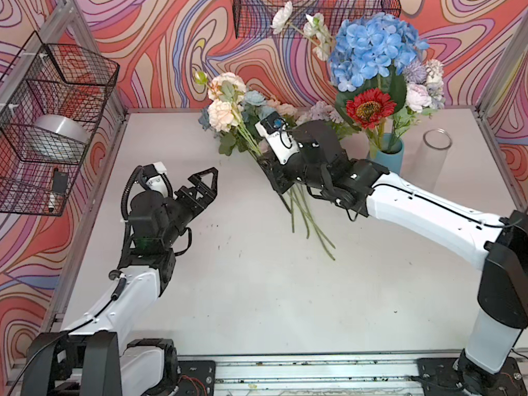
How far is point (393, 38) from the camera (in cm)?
66.7
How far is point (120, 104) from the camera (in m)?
1.234
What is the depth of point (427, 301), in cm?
85.9
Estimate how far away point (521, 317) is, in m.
0.472
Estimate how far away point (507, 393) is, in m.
0.727
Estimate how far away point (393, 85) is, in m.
0.784
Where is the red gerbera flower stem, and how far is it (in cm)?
(370, 109), 76.6 cm
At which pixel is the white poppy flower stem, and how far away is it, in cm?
(313, 29), 80.6 cm
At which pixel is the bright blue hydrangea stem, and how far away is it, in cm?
(369, 45), 67.3 cm
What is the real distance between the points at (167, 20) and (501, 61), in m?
0.991
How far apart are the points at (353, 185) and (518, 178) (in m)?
0.778
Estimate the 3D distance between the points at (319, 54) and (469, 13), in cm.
50.3
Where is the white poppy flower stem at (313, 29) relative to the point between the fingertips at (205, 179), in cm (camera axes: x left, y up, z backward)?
-24.1, 32.2, 5.1
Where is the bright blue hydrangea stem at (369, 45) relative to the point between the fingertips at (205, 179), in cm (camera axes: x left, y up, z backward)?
-33.0, 25.4, 18.4
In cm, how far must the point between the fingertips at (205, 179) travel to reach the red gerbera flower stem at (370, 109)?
39.4
